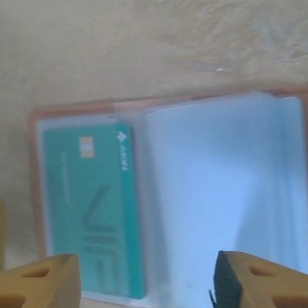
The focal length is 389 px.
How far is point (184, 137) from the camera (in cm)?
17.2
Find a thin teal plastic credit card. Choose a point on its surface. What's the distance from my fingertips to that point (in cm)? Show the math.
Where the fingertips would meet: at (150, 270), depth ~ 9.4 cm
Thin teal plastic credit card: at (95, 212), depth ~ 19.5 cm
Ahead = object depth - fingertip depth = 19.5 - 9.4 = 10.1 cm
Right of the fingertips ~ -2.7 cm
Down from the fingertips ~ 0.7 cm
Straight-line distance = sqrt(ahead**2 + right**2 + down**2) = sqrt(10.1**2 + (-2.7)**2 + 0.7**2) = 10.5 cm
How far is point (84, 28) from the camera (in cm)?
20.5
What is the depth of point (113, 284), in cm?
19.2
